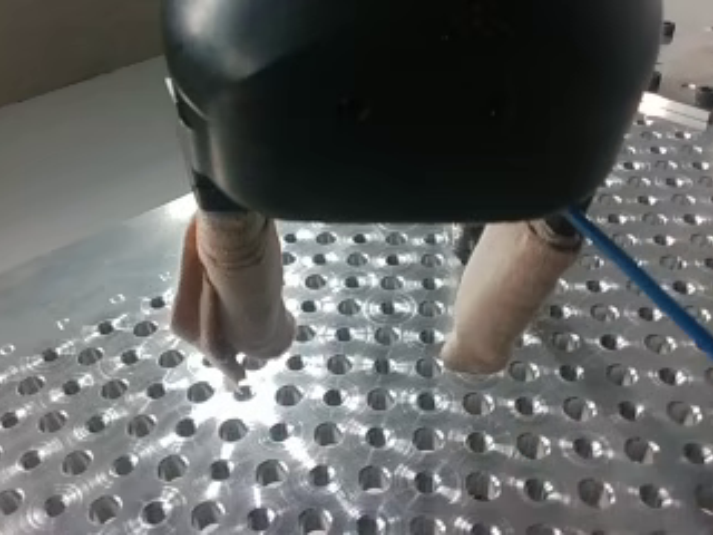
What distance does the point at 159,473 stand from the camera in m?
0.187

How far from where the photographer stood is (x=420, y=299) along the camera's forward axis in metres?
0.240

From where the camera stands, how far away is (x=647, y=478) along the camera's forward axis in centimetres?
17.7

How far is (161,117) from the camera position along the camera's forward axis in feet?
7.006

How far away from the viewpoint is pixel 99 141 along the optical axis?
79.32 inches

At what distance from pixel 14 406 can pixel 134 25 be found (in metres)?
2.544

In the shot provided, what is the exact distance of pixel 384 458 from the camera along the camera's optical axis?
18.7 centimetres

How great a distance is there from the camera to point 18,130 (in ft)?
6.960

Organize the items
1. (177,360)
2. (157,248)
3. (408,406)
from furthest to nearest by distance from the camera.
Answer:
(157,248) → (177,360) → (408,406)

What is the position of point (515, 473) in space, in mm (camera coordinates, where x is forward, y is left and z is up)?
(180, -42, -55)

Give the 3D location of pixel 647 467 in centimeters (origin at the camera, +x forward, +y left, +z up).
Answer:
(18.0, -7.7, -5.3)

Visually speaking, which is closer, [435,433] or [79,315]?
[435,433]

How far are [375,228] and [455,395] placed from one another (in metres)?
0.094

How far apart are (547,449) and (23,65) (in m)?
2.516

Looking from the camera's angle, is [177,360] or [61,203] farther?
[61,203]

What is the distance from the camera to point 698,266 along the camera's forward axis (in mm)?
245

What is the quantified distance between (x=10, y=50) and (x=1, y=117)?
0.740 ft

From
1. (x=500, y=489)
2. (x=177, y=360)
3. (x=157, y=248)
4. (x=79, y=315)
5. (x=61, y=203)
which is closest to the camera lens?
(x=500, y=489)

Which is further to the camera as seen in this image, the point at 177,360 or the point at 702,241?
the point at 702,241

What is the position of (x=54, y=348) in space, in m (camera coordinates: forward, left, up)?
(0.230, 0.104, -0.028)

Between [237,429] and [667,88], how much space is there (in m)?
0.285

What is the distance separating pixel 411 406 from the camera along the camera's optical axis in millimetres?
201

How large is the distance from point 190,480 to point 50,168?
193.4 centimetres
